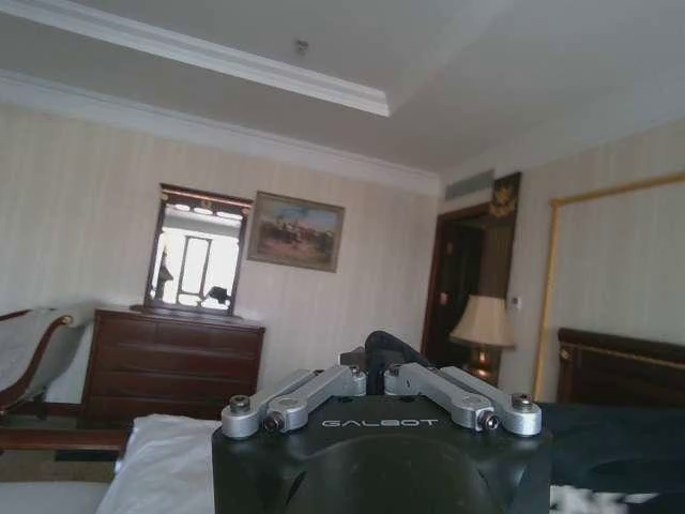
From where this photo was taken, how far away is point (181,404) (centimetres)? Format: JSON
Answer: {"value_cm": 297.2}
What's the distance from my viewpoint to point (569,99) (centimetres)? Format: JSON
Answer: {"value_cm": 244.3}
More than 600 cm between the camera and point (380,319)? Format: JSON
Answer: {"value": false}
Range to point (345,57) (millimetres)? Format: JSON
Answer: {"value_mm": 2511}
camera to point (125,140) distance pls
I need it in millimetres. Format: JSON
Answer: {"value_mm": 3325}
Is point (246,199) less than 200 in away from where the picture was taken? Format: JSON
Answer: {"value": true}
